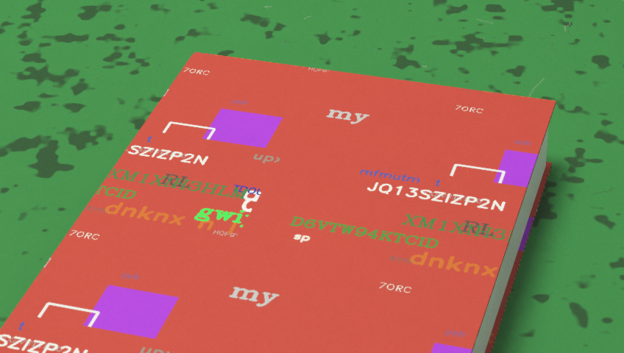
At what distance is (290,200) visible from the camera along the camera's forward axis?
0.457 metres

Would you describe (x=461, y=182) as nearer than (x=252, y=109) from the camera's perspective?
Yes

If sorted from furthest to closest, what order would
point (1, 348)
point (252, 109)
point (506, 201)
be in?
1. point (252, 109)
2. point (506, 201)
3. point (1, 348)

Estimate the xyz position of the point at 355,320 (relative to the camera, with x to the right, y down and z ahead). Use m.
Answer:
(0.011, 0.037, 0.414)

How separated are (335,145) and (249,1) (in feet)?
0.450

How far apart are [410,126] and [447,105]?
0.053ft

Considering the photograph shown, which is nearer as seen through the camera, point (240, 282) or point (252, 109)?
point (240, 282)

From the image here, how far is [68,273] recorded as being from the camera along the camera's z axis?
433mm

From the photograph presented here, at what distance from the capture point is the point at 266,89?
0.505 meters

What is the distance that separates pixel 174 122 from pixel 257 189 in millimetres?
44

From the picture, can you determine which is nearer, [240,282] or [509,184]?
[240,282]

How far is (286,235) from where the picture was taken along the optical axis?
444 mm

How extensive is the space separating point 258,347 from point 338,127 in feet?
0.331

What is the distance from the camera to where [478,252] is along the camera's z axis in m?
0.435

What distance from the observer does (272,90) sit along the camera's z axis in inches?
19.87

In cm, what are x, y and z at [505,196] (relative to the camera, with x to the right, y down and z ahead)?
(5.4, 0.6, 45.5)

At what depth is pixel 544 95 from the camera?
542 millimetres

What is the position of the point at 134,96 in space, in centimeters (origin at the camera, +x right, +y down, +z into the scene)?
(-6.0, -2.7, 54.9)

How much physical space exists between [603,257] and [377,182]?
7.0cm

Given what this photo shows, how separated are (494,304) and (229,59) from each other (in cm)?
13.2

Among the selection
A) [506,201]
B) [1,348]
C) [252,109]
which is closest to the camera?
[1,348]

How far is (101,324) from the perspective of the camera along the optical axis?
1.363ft

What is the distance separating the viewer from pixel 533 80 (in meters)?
0.550
